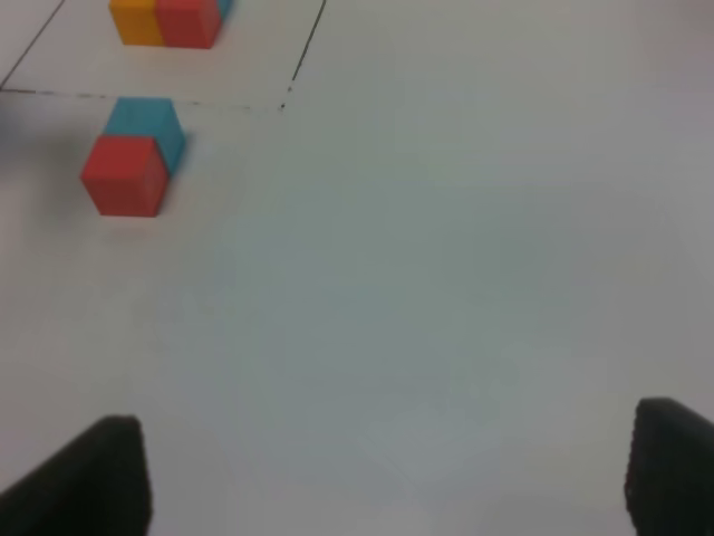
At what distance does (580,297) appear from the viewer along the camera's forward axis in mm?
403

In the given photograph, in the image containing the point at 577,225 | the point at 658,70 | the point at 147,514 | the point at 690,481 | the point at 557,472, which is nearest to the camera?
the point at 690,481

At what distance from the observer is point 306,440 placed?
360mm

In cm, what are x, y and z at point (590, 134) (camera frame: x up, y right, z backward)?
(9.9, 16.9, -48.6)

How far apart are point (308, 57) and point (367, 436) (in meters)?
0.34

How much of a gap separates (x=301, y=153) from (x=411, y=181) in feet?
0.28

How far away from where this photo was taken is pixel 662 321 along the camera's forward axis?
0.39 meters

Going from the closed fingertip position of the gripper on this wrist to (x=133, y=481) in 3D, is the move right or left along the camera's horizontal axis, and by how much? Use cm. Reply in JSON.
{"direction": "left", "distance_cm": 4.1}

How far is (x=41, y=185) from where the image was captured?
49.5cm

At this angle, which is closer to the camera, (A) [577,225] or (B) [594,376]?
(B) [594,376]

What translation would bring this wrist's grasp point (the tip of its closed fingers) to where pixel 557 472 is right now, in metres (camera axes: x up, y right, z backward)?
(-0.070, 0.097, -0.221)

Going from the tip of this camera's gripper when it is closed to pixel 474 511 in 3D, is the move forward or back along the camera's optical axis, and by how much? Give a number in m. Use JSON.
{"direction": "forward", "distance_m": 0.212}

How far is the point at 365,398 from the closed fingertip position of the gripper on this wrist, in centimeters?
25.6

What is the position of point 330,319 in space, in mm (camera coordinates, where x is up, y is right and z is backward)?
(-29, -14, -406)

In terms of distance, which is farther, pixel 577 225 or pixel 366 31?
pixel 366 31

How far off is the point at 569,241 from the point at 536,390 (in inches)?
4.31

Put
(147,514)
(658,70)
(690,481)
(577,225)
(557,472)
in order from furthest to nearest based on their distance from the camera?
(658,70) → (577,225) → (557,472) → (147,514) → (690,481)

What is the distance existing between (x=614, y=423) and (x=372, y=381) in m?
0.13

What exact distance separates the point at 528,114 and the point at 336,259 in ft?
0.63

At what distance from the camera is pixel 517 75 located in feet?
1.75

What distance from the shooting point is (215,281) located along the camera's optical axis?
429 millimetres

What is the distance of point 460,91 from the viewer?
52.6 cm

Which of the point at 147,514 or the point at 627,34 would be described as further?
the point at 627,34

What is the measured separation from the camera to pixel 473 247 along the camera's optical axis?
0.43m

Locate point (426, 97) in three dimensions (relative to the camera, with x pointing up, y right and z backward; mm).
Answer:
(136, 56, -524)

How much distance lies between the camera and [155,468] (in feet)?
1.17

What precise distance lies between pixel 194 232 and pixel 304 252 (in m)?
0.08
